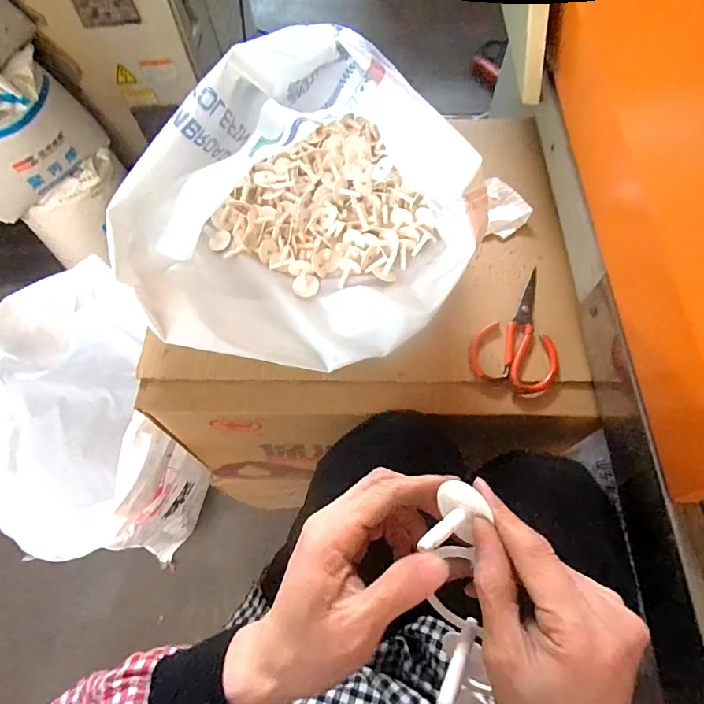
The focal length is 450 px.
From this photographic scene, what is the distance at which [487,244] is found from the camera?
617 mm

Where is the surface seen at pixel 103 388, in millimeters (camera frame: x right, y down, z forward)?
(-498, 73, 897)

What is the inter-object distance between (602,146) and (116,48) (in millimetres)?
883

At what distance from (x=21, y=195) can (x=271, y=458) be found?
745 millimetres

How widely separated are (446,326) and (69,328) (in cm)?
59.1

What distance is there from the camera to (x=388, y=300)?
1.838 feet

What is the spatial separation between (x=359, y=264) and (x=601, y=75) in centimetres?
33.4

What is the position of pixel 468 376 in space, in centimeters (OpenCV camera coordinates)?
(14.1, 2.9, 54.3)

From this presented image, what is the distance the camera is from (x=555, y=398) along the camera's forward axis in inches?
19.97

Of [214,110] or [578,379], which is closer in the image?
[214,110]

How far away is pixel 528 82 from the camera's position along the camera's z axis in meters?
0.55

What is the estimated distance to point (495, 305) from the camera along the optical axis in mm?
574

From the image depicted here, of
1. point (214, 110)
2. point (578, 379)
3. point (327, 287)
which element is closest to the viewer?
point (214, 110)

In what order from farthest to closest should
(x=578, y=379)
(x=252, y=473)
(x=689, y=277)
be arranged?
1. (x=252, y=473)
2. (x=578, y=379)
3. (x=689, y=277)

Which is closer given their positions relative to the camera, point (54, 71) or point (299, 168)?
point (299, 168)

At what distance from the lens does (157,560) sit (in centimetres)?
115.1

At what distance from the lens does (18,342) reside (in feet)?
2.11

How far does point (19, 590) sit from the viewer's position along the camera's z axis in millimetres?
1113

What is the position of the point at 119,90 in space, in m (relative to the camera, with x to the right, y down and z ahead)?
(-0.482, -0.543, 0.928)

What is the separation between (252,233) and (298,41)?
27.3cm

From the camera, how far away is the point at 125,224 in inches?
15.93

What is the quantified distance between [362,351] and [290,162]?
27.3 centimetres

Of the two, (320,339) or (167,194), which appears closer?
(167,194)
